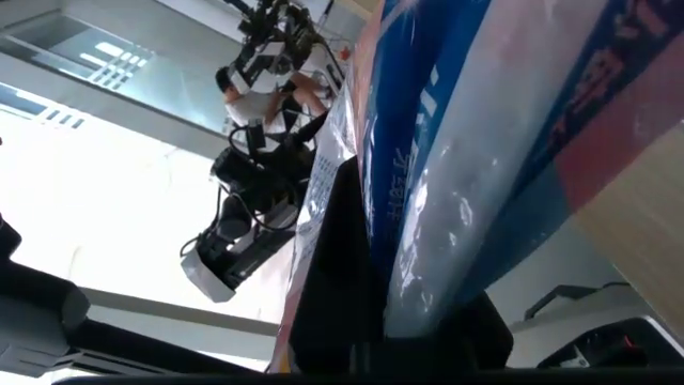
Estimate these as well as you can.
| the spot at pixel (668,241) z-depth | 34 centimetres |
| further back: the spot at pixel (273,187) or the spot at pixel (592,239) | the spot at pixel (273,187) |
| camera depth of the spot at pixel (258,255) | 68 centimetres |
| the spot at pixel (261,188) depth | 63 centimetres |
